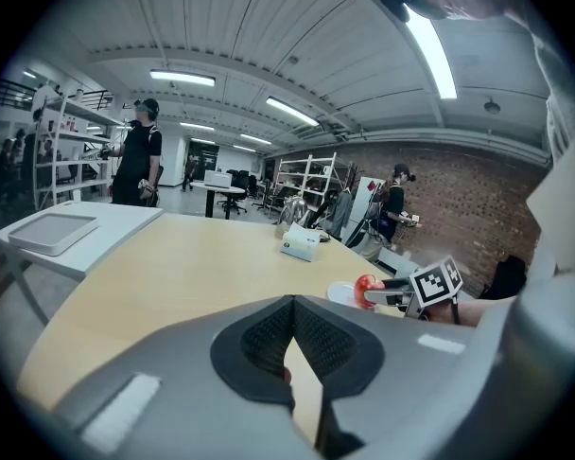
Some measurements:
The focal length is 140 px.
**Question:** how far away is the point at column 411, row 254 from the camera in this shot
**Answer:** 2.01 m

**Question:** For the log: distance between the point at column 280, row 265 and the point at column 186, row 114?
**Answer:** 5.69 m

**Question:** Tell me how far into the scene the point at column 185, row 157 sits, measured from the camera.
**Answer:** 5.01 m

**Question:** Next: the point at column 200, row 212 or the point at column 206, row 161, which is closer to the camera?
**Answer:** the point at column 200, row 212

**Question:** checking depth order, the point at column 186, row 114 or the point at column 376, row 274 nearer the camera?
**Answer:** the point at column 376, row 274

**Question:** Checking: how far is the point at column 280, row 265 from my camera right now?
**Answer:** 0.47 m

**Question:** How far is the point at column 411, row 254 located from the point at column 206, row 161?
**Answer:** 6.98 m

**Question:** how far between the point at column 200, row 212 and the point at column 376, row 274
**Answer:** 3.57 m

